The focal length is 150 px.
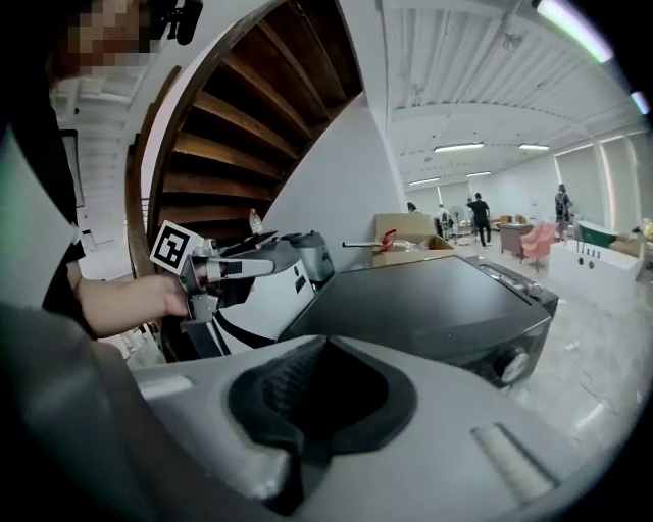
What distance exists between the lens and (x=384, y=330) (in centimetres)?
29.2

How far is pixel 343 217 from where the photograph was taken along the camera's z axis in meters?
1.667

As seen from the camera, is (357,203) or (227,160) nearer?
(227,160)

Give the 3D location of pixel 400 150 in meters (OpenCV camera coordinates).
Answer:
(1.746, -2.591, 2.958)

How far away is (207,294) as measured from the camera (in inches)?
7.60

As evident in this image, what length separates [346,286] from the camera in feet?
1.928

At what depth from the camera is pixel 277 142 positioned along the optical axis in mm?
1160

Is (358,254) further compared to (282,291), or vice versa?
(358,254)

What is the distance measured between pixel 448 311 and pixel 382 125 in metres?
2.263

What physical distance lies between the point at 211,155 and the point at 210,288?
1.150 m

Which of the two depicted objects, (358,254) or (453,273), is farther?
(358,254)

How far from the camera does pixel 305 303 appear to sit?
0.754m

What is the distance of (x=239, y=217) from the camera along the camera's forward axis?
5.070 ft

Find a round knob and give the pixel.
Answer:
(513, 366)

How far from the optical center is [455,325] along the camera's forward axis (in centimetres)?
23.2

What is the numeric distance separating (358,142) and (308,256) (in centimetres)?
133.6

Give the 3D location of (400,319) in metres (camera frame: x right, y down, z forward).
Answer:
(0.166, 0.133, 0.312)

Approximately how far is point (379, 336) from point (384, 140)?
6.325 ft
